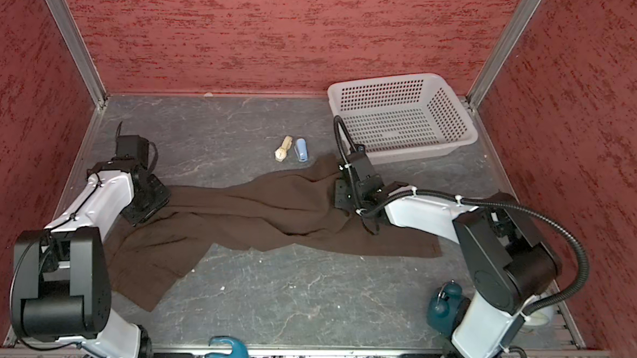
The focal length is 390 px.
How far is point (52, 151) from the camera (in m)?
1.024
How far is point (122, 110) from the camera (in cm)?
120.5
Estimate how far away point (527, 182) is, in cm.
103.4
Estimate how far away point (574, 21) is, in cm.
87.3
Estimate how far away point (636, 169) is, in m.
0.723
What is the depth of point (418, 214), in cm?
63.3
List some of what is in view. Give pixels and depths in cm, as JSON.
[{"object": "brown trousers", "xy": [294, 206], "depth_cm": 96.4}, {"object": "teal small bottle", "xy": [442, 311], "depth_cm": 76.1}, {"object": "blue yellow garden fork", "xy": [238, 355], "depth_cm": 77.0}, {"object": "white plastic basket", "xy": [397, 118], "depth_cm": 117.9}]
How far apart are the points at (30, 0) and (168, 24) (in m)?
0.321
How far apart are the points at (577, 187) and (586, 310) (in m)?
0.261
